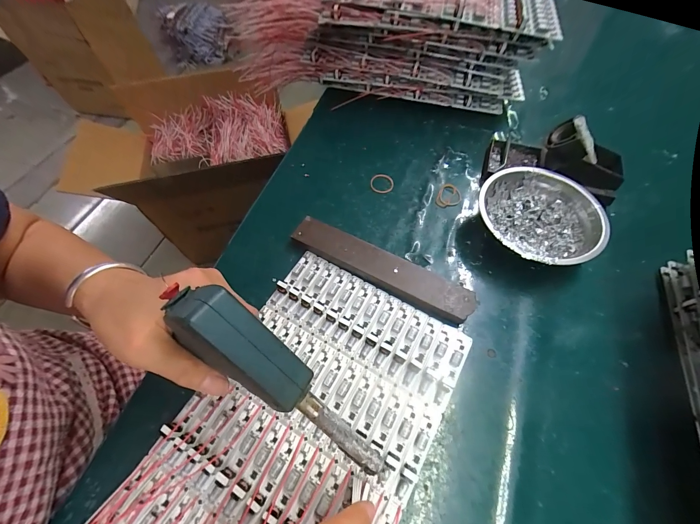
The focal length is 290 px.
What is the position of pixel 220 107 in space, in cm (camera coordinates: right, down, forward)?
(-44.5, -53.5, 101.4)

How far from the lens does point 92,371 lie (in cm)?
34.9

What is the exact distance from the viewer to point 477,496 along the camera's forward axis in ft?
0.738

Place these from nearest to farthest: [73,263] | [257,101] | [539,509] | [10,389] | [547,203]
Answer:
[10,389] → [539,509] → [73,263] → [547,203] → [257,101]

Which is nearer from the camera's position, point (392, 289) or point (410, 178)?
point (392, 289)

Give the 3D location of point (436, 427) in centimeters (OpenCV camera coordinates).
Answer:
(7.3, 13.9, 24.8)

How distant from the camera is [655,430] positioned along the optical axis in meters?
0.240

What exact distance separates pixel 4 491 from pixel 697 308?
1.771 feet

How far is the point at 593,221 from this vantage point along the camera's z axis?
0.312 metres

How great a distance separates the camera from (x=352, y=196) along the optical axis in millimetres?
383

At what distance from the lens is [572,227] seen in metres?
0.330

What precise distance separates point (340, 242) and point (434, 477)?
22.8 cm

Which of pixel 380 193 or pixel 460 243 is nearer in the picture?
pixel 460 243

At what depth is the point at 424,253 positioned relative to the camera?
0.335 meters

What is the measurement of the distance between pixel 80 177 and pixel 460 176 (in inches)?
59.34

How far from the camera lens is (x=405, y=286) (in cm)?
29.9

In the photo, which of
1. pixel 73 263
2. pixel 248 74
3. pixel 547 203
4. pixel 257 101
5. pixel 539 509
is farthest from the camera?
pixel 257 101

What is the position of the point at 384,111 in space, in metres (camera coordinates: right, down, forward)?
(0.054, -0.236, 0.462)

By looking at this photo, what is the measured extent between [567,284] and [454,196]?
0.516ft

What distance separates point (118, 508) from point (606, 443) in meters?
0.384

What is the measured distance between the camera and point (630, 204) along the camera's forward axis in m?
0.351

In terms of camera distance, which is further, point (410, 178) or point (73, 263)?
point (410, 178)

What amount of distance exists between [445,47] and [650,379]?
422mm
